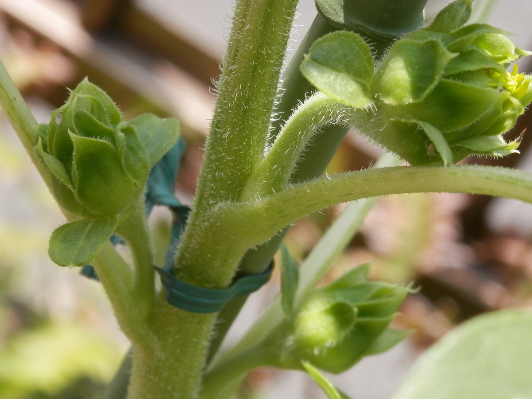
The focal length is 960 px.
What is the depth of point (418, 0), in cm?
29.4
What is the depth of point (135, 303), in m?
0.33
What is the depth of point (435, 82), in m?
0.27
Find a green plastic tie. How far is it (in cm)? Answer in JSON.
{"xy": [209, 295], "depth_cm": 31.9}
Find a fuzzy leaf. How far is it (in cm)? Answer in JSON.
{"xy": [448, 106], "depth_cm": 26.9}
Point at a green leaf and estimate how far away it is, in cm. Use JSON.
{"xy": [409, 71], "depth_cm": 26.9}
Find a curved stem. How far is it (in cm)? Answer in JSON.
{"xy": [140, 257], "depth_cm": 32.1}
